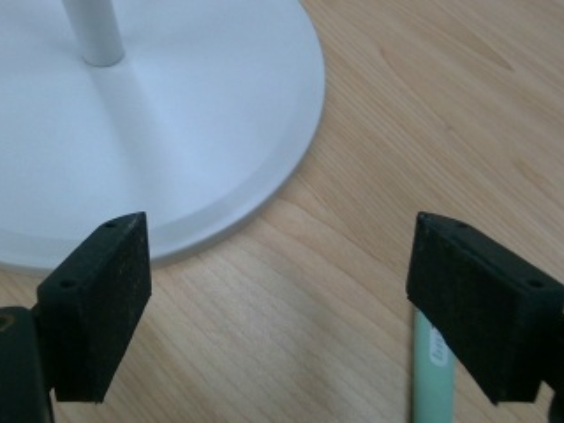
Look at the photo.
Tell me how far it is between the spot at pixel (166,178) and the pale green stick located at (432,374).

Roughly 12.5cm.

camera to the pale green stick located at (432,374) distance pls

14.4cm.

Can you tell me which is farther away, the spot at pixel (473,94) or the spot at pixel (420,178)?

the spot at pixel (473,94)

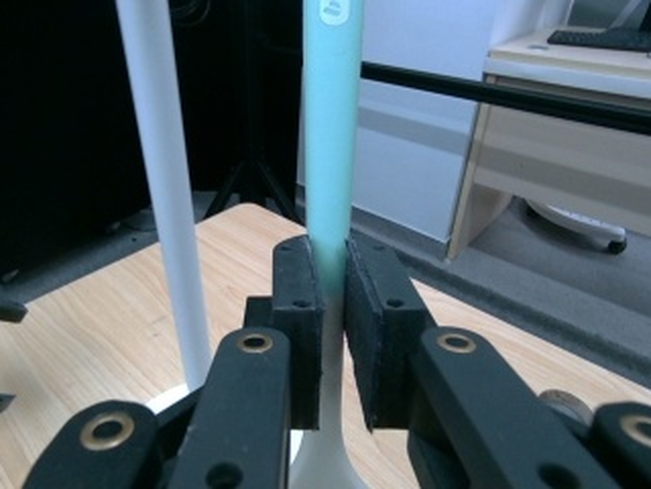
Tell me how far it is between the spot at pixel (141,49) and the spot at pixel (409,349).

Roughly 15.2cm.

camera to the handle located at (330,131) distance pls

8.9cm.

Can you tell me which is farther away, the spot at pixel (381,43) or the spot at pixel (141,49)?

the spot at pixel (381,43)

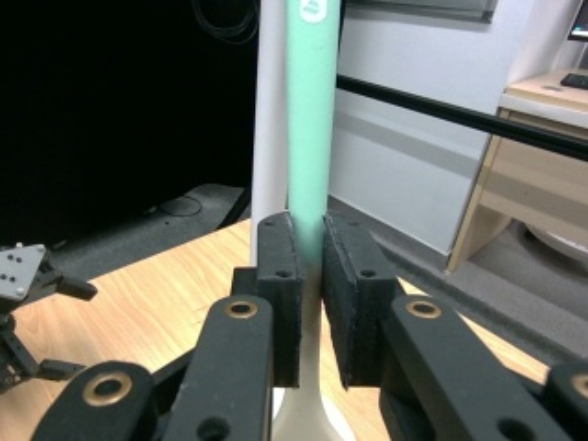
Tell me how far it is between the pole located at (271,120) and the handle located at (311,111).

Roughly 10.0cm.

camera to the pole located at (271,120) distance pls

18.6cm.

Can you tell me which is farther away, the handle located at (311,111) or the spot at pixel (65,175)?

the spot at pixel (65,175)

